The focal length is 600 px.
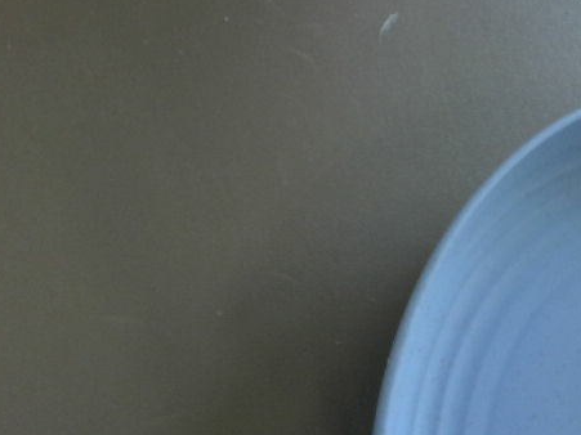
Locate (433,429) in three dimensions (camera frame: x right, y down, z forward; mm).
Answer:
(40, 60, 168)

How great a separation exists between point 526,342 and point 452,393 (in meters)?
0.029

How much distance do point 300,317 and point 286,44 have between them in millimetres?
85

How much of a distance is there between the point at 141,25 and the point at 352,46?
0.065 meters

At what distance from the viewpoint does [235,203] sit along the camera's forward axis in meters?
0.179

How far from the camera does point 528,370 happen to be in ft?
0.582

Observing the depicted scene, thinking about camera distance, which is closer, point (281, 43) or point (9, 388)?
point (9, 388)

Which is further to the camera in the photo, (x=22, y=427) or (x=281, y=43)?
(x=281, y=43)

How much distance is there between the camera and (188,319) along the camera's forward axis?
0.173m

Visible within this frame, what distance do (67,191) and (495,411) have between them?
13.8 cm

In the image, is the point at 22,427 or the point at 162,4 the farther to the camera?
the point at 162,4

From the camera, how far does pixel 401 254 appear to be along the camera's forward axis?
186 mm

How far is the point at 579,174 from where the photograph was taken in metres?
0.178

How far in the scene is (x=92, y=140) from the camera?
17.4 centimetres

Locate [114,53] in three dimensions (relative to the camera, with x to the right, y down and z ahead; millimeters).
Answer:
(-51, -48, 178)

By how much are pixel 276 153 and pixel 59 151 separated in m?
0.061

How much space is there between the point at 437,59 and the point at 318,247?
76 millimetres

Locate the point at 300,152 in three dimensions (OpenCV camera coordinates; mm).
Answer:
(3, -20, 184)

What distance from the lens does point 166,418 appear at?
0.553 feet

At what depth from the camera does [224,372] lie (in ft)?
0.566

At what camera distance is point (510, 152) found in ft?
0.651
